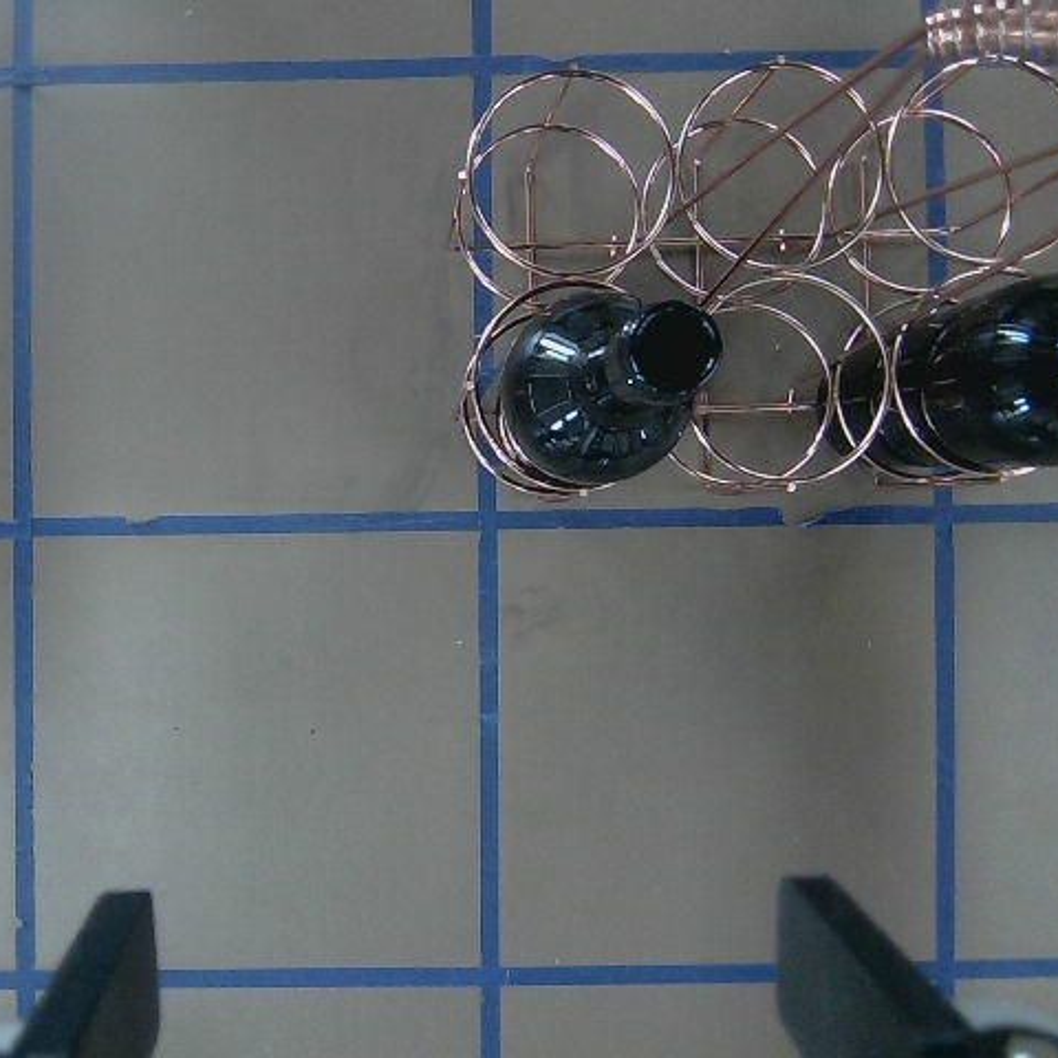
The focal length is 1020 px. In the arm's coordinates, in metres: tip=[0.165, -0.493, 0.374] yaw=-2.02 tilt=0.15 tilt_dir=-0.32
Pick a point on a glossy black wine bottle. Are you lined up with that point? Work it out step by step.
Glossy black wine bottle: pixel (607, 373)
Going straight down, the gripper lands at: (425, 678)
Error right in the picture ~ 0.053 m
Error up in the picture ~ 0.112 m
Picture right, in the arm's axes = (cos(yaw), sin(yaw)) = (cos(-2.02), sin(-2.02)) = (-0.434, -0.901)
Picture up, in the arm's axes = (-sin(yaw), cos(yaw)) = (0.901, -0.434)
Move = error right * picture right + error up * picture up = 0.053 * (-0.434, -0.901) + 0.112 * (0.901, -0.434) = (0.078, -0.096) m
Goal = tip + move = (0.165, -0.493) + (0.078, -0.096) = (0.243, -0.589) m
Length of the move = sqrt(0.078**2 + (-0.096)**2) = 0.124 m
Lined up (within 0.02 m)? 0.124 >= 0.02, so no
